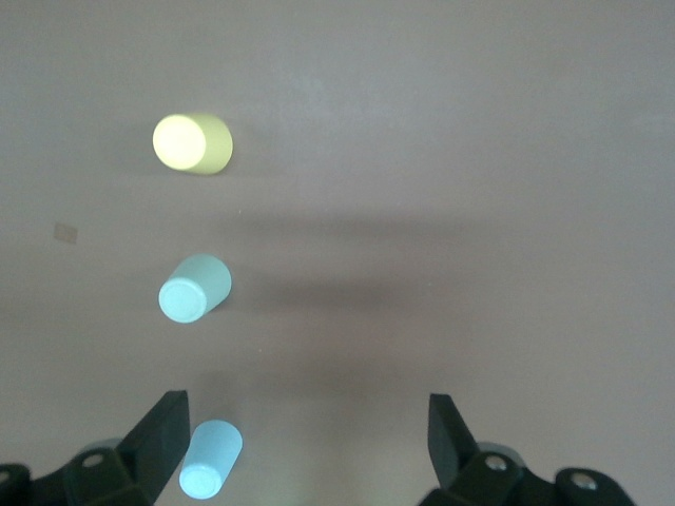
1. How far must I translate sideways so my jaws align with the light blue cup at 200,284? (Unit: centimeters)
Left 15.1 cm
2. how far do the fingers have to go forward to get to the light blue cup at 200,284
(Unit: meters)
0.320 m
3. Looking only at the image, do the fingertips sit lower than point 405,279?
Yes
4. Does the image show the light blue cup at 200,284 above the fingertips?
Yes
